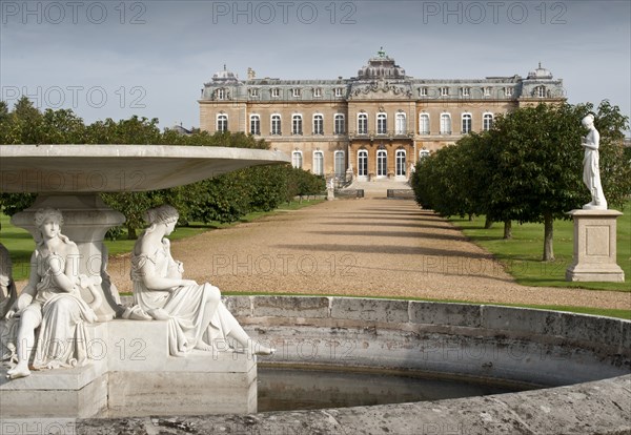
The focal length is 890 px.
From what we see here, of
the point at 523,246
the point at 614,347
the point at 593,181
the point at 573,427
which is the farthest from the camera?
the point at 523,246

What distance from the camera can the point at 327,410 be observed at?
12.3 ft

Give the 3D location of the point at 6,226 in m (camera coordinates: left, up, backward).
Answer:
(10.70, -0.31, -30.98)

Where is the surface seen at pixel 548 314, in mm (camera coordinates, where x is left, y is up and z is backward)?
(-1833, -765, -7035)

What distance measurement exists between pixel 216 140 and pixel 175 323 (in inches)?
1221

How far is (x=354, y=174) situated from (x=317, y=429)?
76.2 m

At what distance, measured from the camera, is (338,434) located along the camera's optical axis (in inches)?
140

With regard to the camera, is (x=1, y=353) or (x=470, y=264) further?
(x=470, y=264)

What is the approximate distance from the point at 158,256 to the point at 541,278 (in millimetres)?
10314

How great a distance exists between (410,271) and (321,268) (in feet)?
5.34

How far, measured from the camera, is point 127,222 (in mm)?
18312

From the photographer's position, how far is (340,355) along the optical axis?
755cm

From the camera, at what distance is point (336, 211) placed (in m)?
43.2

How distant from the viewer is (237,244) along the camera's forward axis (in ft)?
73.9

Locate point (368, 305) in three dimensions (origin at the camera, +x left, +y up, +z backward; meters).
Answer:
(-0.46, -0.76, -7.73)

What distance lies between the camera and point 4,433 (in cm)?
363

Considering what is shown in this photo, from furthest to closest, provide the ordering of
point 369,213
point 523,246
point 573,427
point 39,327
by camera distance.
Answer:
point 369,213 → point 523,246 → point 39,327 → point 573,427

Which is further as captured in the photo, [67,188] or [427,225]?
[427,225]

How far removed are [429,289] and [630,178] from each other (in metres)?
6.74

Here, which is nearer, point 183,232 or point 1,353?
point 1,353

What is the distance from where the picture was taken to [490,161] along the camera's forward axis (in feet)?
62.3

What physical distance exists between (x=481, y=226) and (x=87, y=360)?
1065 inches

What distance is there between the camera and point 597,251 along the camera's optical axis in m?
14.8
